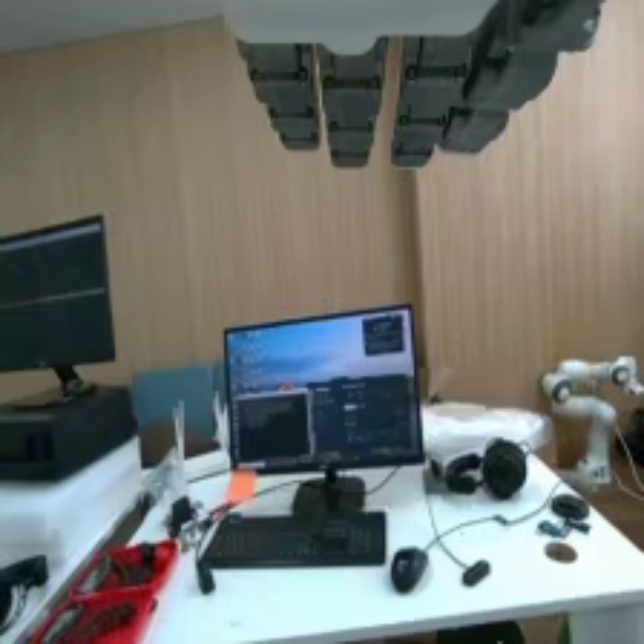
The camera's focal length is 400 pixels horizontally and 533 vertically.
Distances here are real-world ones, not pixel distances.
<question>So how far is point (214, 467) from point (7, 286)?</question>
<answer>~2.6 feet</answer>
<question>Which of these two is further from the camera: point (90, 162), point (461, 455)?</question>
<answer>point (90, 162)</answer>
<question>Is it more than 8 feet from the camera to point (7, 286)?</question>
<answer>no</answer>
